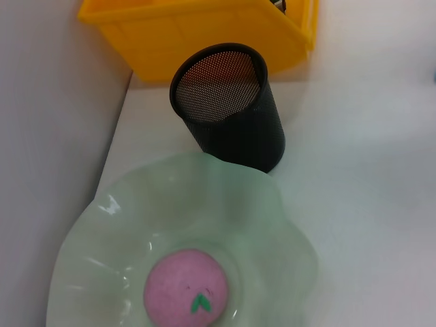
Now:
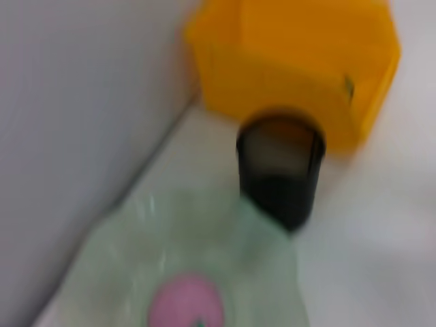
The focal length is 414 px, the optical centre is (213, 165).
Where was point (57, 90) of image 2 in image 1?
out of view
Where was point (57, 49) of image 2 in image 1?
out of view
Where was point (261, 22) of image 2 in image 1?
out of view
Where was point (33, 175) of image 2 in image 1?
out of view
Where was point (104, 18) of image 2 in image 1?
out of view
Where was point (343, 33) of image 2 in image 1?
out of view
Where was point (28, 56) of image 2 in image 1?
out of view
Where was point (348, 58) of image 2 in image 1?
out of view
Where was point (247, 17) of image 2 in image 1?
out of view
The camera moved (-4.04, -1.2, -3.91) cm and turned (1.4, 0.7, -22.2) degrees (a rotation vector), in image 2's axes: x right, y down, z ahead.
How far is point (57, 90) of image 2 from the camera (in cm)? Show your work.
In image 1: out of view, so can't triangulate
Depth by eye ≈ 35.1 cm
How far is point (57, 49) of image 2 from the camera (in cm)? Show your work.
In image 1: out of view, so can't triangulate
Depth by eye ≈ 32.9 cm
